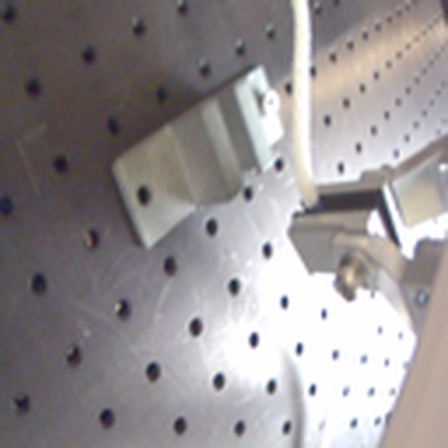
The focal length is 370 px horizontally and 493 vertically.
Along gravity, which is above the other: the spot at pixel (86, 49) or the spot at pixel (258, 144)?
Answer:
spot at pixel (258, 144)
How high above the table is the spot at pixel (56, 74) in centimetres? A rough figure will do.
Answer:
0
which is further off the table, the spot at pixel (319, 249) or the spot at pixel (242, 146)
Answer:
spot at pixel (319, 249)
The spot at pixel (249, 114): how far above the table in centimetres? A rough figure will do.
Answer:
3
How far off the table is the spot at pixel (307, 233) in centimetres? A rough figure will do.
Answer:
5
